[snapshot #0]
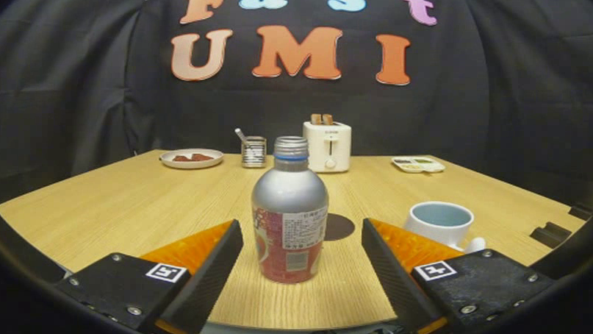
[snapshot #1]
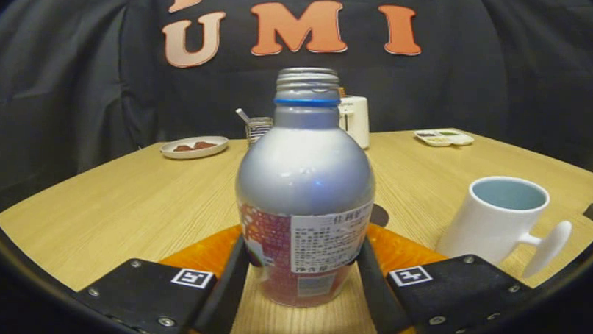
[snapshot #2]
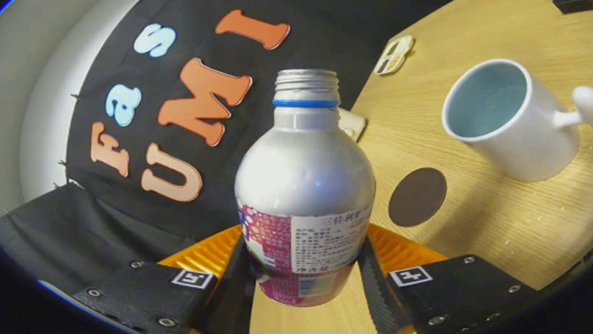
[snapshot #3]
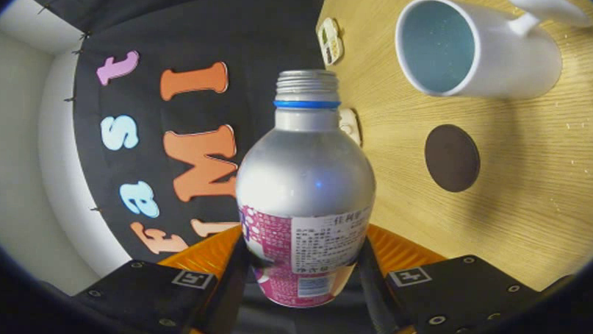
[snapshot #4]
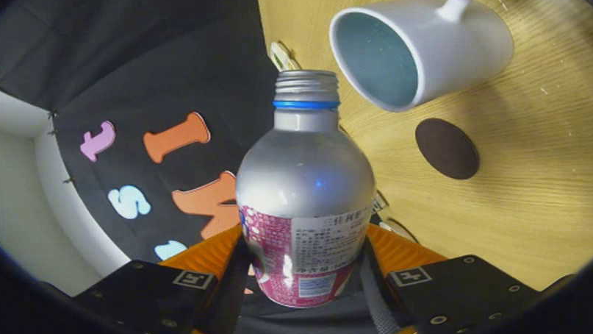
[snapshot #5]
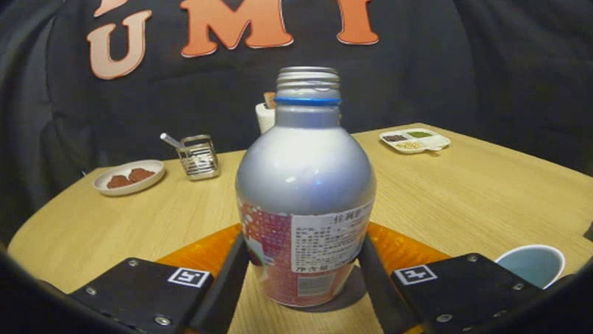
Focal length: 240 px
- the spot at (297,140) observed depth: 9.1 cm
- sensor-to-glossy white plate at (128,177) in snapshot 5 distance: 48.3 cm
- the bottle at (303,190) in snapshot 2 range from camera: 8.6 cm
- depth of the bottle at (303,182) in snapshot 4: 8.8 cm
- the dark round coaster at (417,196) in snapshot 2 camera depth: 24.1 cm
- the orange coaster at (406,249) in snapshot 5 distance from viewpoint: 9.9 cm
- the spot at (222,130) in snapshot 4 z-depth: 79.2 cm
